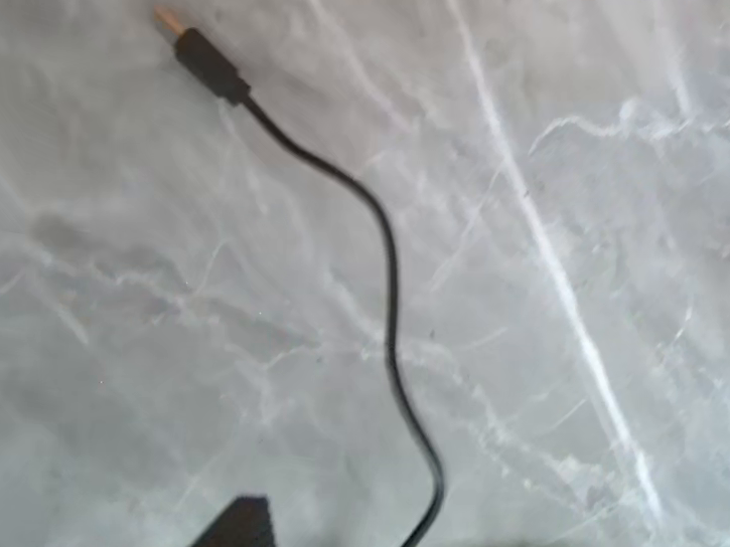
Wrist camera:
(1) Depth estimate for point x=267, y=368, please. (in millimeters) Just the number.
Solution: 175
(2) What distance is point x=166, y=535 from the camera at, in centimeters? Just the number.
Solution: 17.2
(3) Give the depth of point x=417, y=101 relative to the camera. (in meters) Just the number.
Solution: 0.181
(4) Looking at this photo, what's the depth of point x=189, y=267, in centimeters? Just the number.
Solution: 16.9
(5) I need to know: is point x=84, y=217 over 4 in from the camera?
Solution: Yes.
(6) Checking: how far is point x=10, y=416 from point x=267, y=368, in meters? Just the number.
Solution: 0.049
